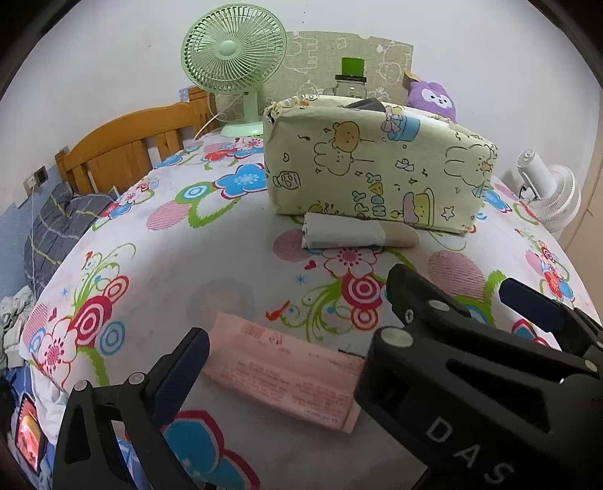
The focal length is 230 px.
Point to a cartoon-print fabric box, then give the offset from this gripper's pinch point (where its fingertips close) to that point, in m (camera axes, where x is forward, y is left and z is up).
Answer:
(377,169), offset (0.031, -0.056, 0.107)

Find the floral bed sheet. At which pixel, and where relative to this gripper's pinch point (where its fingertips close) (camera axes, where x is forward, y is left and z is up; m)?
[188, 271], offset (0.032, 0.088, 0.028)

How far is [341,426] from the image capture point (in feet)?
0.282

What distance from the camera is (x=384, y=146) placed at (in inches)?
5.80

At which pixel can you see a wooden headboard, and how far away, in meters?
(124, 150), 0.587 meters

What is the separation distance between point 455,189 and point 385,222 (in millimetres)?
71

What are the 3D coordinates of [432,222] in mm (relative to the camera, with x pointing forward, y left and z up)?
(185, -117, 37)

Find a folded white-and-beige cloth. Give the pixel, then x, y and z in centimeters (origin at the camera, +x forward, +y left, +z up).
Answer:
(358, 235), at (17.1, -4.1, 2.1)

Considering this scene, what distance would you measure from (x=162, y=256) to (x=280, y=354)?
0.137 metres

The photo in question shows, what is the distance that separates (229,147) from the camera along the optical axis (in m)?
0.388

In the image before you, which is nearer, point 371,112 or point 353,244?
point 371,112

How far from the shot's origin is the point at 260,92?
1.698 ft

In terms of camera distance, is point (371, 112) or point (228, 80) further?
point (228, 80)

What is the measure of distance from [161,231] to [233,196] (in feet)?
0.288

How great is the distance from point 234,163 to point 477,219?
34.1 centimetres

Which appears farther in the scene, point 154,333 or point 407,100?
point 407,100

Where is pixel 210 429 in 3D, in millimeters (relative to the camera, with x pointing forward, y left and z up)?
(86, 46, -81)

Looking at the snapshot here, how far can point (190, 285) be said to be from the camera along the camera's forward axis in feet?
0.503

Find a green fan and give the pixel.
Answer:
(234, 49)

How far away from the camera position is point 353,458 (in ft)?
0.254

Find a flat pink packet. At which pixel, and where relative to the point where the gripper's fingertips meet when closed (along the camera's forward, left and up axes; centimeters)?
(286,372), offset (-2.7, 0.8, -1.8)

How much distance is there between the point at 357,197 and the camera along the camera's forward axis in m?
0.182

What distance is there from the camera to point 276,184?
183mm
